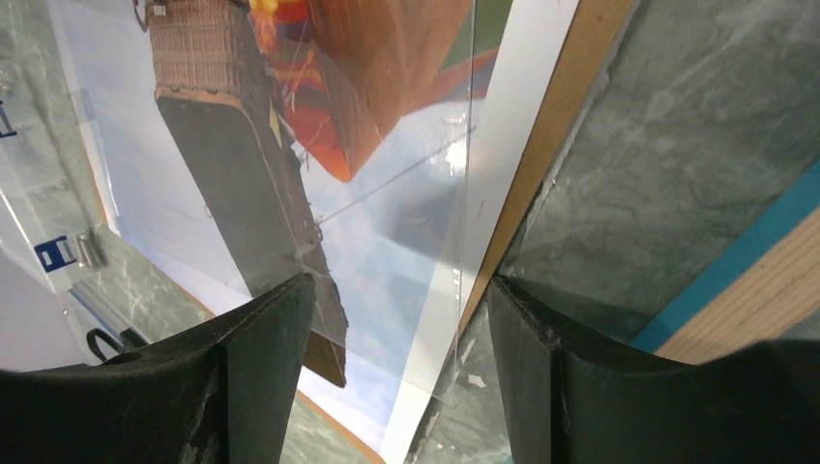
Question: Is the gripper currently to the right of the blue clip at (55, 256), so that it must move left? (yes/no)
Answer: yes

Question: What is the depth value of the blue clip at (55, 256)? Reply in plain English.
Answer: Approximately 14.5 inches.

